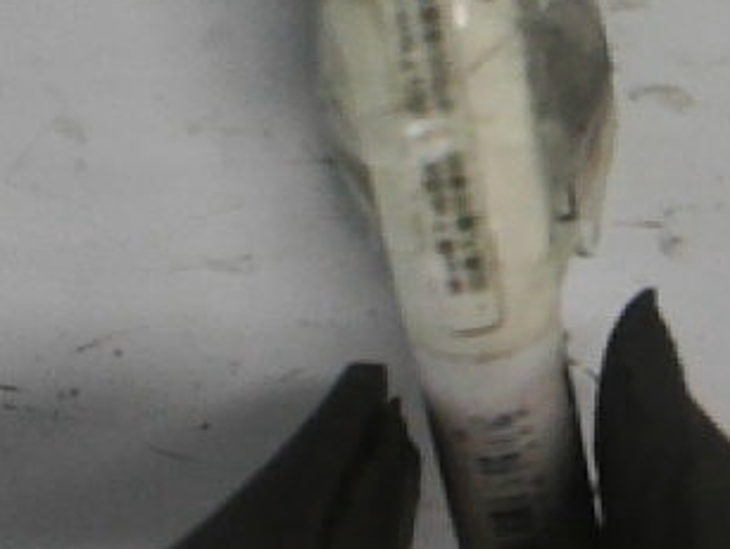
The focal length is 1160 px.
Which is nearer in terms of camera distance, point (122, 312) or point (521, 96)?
point (521, 96)

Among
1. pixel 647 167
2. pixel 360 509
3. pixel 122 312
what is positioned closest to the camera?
pixel 360 509

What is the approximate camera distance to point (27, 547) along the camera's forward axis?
17.3 centimetres

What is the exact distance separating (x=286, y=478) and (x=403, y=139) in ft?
0.096

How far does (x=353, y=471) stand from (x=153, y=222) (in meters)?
0.057

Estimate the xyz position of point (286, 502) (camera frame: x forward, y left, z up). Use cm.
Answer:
(9.1, 0.6, -1.7)

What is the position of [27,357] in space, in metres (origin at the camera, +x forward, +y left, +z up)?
(0.156, 0.042, -0.010)

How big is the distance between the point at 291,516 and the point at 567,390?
32mm

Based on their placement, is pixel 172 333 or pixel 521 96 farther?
pixel 172 333

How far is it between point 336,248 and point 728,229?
0.046 metres

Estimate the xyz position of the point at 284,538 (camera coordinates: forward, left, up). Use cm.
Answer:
(8.4, 0.5, -1.8)

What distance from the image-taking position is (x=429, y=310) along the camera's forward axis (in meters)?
0.104

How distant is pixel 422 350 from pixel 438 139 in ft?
0.065

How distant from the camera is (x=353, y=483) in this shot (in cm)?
9.5

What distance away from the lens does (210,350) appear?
151 mm

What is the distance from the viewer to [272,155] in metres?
0.135

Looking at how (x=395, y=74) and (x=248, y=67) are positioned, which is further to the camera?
(x=248, y=67)

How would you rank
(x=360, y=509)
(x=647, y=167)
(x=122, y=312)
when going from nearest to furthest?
(x=360, y=509)
(x=647, y=167)
(x=122, y=312)

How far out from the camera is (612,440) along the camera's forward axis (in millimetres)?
109

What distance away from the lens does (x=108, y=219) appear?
14.4cm

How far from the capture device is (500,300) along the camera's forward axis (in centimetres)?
10.2

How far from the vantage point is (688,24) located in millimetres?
120

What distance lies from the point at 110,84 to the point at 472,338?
56 millimetres
